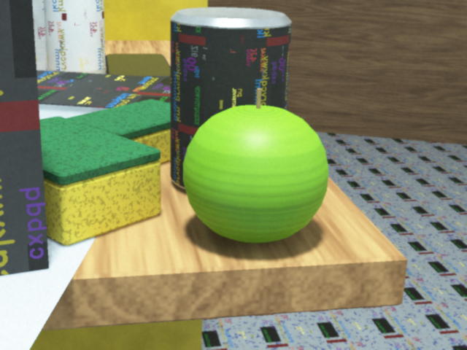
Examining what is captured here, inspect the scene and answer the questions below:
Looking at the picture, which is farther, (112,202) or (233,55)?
(233,55)

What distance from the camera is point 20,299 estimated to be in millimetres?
305

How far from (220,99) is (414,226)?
222.3 centimetres

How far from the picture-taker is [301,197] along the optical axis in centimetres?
33.9

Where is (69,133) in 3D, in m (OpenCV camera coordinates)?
(-0.098, -0.025, 0.415)

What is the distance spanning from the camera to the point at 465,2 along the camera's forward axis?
333.8 cm

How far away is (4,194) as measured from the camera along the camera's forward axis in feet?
1.03

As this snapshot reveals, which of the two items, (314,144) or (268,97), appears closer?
(314,144)

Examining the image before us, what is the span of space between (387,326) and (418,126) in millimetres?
1918

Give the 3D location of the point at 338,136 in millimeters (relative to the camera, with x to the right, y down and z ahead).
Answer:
(552, -200, 3625)

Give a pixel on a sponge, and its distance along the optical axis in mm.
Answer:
(95, 180), 359 mm

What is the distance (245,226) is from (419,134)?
11.123 feet

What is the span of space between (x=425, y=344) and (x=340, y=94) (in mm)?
2024

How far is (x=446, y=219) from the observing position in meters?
2.58

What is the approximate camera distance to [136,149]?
1.269 ft

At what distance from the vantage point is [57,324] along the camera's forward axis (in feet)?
1.10

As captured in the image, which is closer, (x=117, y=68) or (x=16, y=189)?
(x=16, y=189)

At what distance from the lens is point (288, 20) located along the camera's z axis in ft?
1.37
